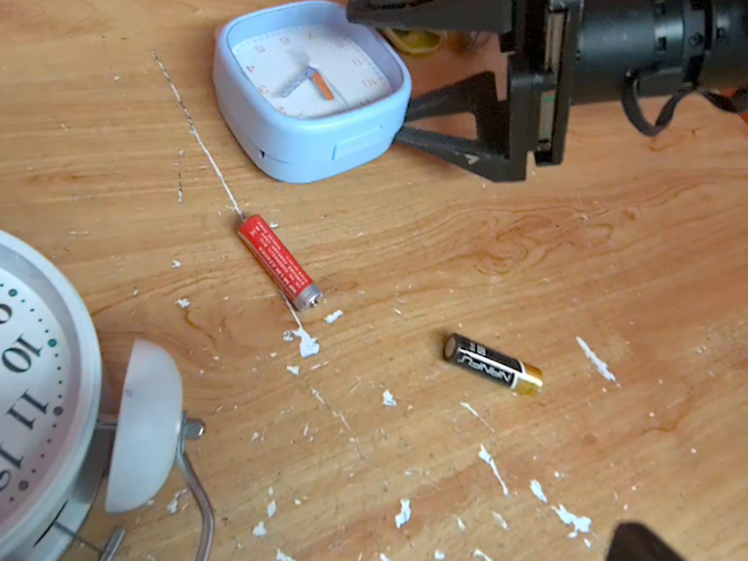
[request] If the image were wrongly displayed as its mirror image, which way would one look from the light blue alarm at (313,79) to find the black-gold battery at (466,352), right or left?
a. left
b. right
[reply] a
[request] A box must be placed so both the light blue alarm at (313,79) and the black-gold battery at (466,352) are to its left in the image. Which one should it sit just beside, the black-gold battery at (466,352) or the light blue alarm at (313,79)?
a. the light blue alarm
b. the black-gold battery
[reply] b
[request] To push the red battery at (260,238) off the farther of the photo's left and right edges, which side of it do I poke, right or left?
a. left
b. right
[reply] a
